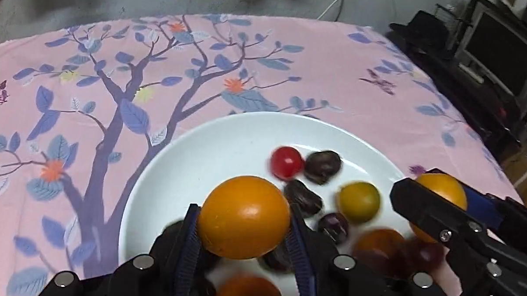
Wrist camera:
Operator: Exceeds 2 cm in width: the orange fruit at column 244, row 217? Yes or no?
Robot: yes
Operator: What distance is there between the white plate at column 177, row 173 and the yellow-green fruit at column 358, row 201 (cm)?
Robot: 14.6 cm
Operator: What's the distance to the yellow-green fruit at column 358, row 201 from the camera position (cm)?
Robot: 19.7 cm
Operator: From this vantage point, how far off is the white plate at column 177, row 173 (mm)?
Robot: 207 mm
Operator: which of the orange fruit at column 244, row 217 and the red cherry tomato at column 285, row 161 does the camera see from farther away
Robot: the red cherry tomato
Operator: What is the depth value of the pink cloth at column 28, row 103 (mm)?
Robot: 253 mm
